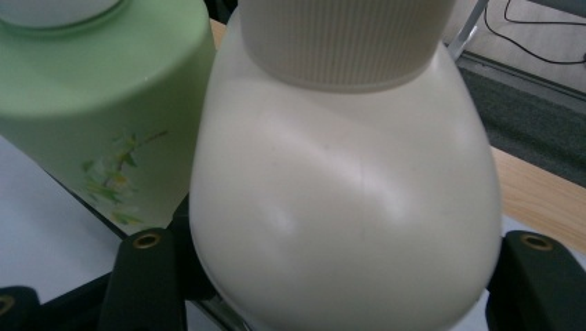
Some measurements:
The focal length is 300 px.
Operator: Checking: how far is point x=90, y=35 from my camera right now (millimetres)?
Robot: Roughly 83 millimetres.
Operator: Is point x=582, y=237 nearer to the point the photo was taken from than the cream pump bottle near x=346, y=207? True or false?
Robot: False.
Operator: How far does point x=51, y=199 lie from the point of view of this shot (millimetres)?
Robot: Roughly 264 millimetres.
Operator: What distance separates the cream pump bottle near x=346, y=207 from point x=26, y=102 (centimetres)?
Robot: Roughly 8.3 centimetres.
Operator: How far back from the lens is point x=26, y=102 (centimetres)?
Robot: Roughly 7.5 centimetres.
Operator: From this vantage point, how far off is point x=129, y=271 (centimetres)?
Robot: Roughly 6.3 centimetres.
